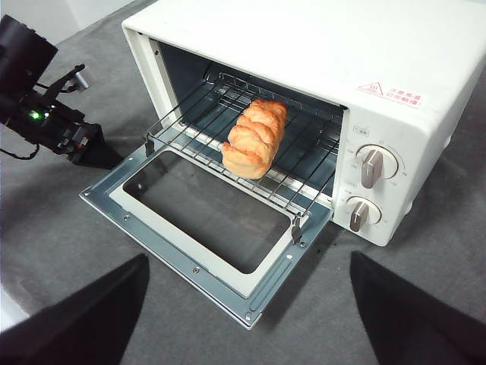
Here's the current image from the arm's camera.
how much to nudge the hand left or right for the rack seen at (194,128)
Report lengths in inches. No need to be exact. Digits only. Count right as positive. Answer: -3
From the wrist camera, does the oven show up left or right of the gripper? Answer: right
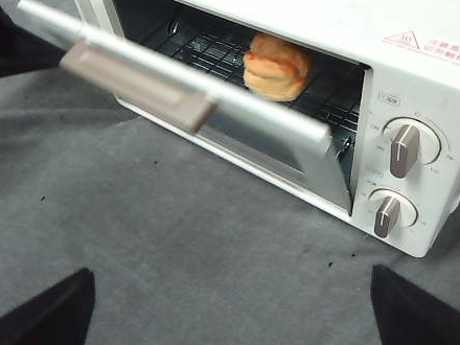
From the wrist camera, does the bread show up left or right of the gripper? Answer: right
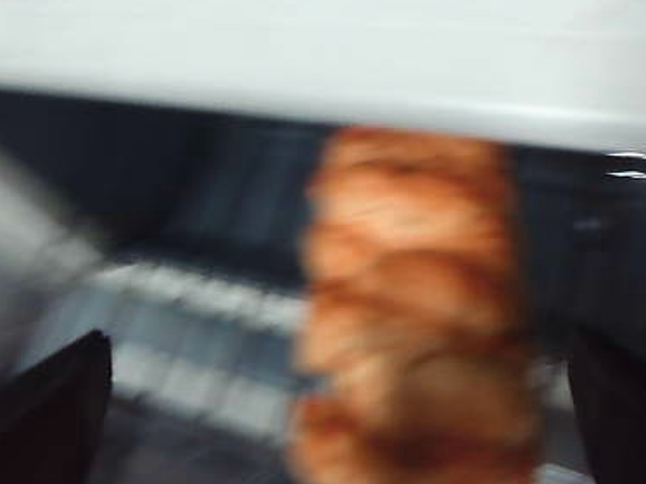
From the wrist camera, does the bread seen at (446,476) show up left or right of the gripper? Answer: right
